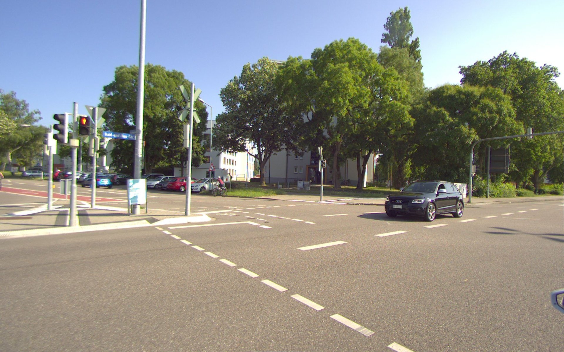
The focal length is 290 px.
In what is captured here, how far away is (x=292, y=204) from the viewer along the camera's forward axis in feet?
57.2

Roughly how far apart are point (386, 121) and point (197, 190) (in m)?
23.1

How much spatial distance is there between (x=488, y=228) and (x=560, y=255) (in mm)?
3685

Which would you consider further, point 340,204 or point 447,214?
point 340,204

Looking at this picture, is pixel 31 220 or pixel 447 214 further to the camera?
pixel 447 214

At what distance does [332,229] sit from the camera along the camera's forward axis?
8718 mm

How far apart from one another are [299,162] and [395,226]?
47.3 metres

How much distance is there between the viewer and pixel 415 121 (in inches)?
1166

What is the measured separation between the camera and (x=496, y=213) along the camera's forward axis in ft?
49.7

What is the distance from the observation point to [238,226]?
29.2 feet

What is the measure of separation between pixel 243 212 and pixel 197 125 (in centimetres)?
4989

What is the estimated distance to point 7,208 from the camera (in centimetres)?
1202

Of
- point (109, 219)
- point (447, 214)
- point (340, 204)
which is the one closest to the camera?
point (109, 219)

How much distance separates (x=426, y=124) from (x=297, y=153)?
22977mm

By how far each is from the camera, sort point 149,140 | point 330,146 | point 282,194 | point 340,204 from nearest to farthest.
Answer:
point 340,204 < point 282,194 < point 330,146 < point 149,140

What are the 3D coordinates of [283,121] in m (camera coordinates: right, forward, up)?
(-0.06, 37.72, 7.10)

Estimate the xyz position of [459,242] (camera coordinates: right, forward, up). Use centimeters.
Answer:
(440, 725, -156)

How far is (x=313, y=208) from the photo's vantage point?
48.2 feet

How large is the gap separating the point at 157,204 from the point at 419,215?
42.3 feet

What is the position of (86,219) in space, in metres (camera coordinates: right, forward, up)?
(-6.24, 9.11, -1.27)

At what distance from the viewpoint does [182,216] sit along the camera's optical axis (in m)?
9.65

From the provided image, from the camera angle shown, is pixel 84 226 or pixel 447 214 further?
pixel 447 214

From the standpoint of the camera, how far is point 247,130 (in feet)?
121
